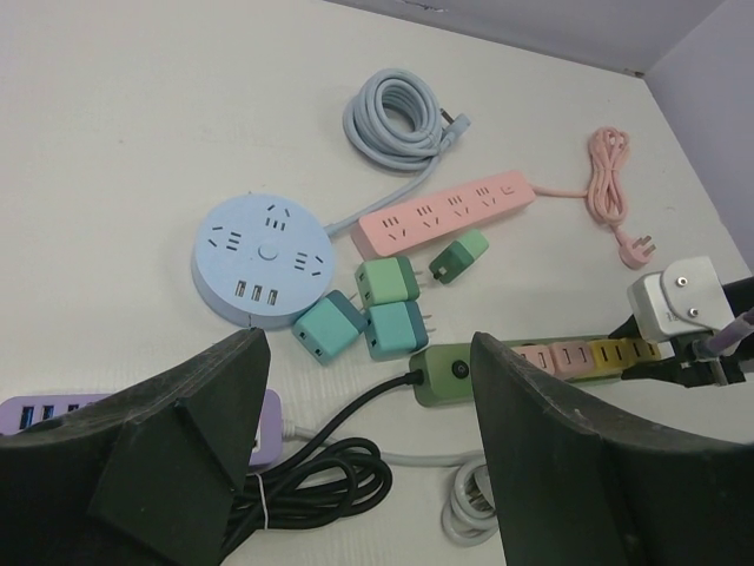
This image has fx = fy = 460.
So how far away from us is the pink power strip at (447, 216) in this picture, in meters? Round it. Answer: Roughly 0.45 meters.
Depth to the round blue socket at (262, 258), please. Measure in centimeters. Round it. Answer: Roughly 35 centimeters.
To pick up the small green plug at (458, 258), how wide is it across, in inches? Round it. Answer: Roughly 1 inch.
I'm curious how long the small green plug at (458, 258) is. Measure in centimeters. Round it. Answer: Roughly 6 centimeters.
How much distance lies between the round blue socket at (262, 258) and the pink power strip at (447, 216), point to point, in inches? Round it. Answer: Roughly 7 inches.
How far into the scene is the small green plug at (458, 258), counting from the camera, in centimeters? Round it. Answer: Roughly 42 centimeters.
